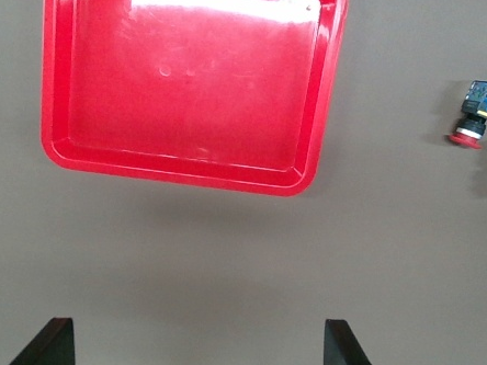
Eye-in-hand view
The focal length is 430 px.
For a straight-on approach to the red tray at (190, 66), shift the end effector 34 mm left and 153 mm up.
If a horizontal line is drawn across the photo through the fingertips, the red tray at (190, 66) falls above it.
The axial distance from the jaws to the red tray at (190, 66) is 359 mm.
